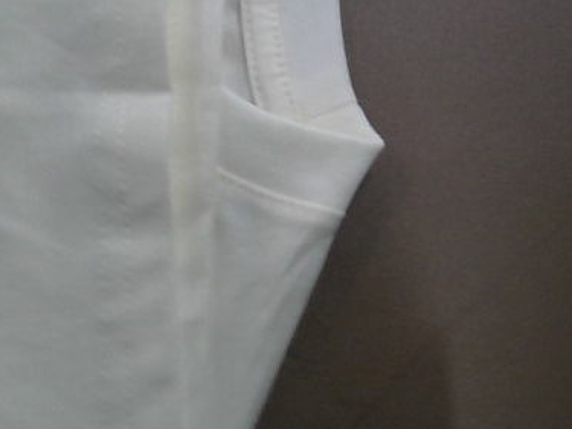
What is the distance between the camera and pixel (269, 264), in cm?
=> Around 19.0 centimeters.
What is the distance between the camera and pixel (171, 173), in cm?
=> Around 19.1 centimeters.
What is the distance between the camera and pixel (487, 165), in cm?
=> Around 20.2 centimeters.
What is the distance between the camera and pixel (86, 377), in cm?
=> Around 18.3 centimeters.
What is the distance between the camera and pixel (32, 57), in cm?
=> Around 19.1 centimeters.
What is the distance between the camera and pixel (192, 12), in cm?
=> Around 19.5 centimeters.
